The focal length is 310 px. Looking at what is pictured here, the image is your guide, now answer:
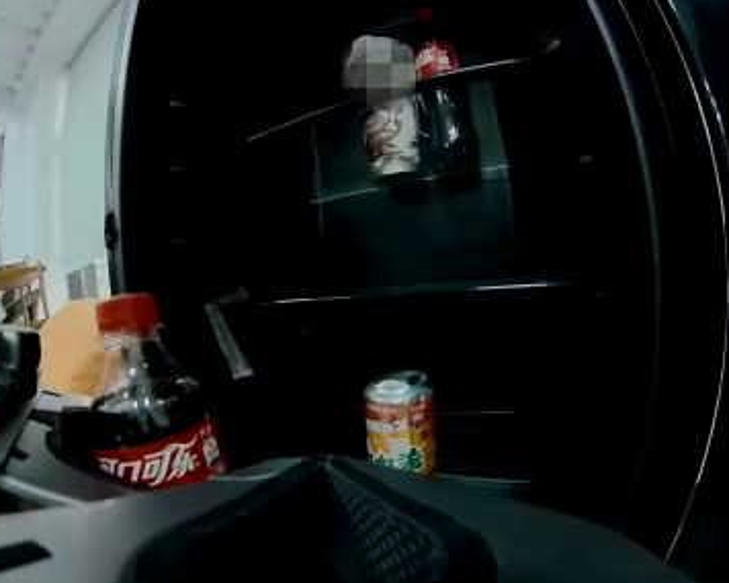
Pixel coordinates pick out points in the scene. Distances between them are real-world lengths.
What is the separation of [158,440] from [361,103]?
0.42 metres

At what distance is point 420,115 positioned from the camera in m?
0.38

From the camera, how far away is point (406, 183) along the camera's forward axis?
16.51 inches

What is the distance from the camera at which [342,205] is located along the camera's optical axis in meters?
0.46

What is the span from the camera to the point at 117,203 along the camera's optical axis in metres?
0.20

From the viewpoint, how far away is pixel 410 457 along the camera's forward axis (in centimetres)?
24.6

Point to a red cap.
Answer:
(127, 316)

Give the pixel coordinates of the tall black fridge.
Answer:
(601, 207)

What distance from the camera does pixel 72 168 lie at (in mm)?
1472

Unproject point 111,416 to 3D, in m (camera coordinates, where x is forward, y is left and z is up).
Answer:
(0.097, 0.104, -0.051)

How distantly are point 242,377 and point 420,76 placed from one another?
1.386ft

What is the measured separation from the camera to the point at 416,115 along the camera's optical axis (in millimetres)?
370

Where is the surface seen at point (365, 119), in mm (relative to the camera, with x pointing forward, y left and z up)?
(377, -4, 223)

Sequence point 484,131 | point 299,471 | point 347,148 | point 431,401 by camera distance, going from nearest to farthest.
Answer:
point 299,471 < point 431,401 < point 484,131 < point 347,148

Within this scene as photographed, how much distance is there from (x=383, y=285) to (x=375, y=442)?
239mm

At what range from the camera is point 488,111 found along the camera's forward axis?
1.190ft

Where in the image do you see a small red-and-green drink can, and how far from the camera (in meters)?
(396, 424), 0.245 meters

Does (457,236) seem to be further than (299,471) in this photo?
Yes

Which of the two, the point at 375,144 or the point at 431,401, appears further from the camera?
the point at 375,144

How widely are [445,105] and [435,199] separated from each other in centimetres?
12.1
